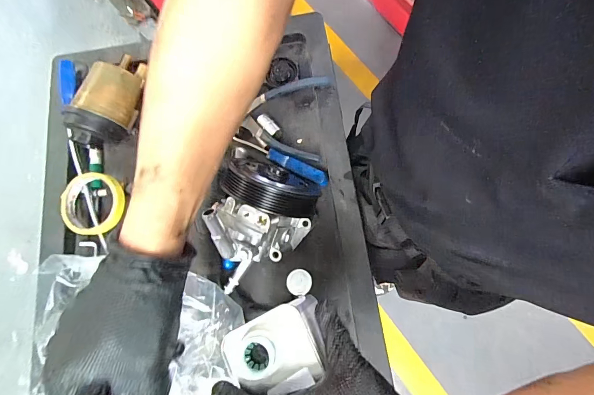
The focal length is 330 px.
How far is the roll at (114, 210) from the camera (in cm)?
48.2
